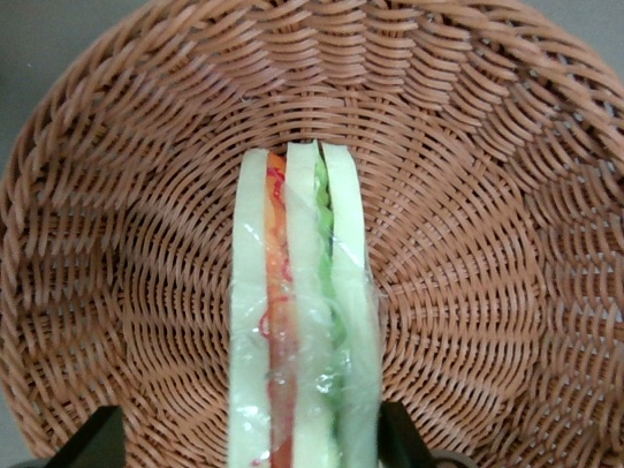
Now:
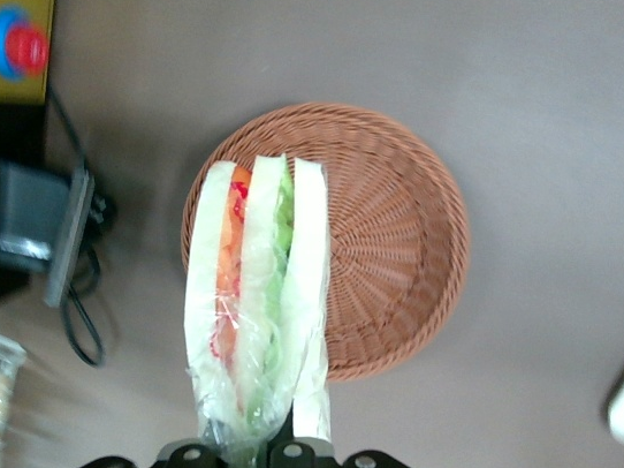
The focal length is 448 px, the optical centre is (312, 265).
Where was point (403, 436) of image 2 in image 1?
out of view
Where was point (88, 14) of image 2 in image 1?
out of view
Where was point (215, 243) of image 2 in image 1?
moved
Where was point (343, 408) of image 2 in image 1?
out of view
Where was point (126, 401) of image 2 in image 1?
out of view
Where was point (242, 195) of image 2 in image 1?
moved
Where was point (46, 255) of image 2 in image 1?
out of view
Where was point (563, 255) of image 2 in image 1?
out of view
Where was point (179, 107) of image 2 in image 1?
out of view
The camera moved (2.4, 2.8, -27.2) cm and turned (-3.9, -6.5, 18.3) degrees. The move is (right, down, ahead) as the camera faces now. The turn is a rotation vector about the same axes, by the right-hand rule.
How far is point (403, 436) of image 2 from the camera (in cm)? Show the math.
Match in image 1: out of view, so can't triangulate
Estimated depth ≈ 57.9 cm
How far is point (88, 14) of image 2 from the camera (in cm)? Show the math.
Match in image 1: out of view, so can't triangulate
Estimated depth ≈ 45.7 cm
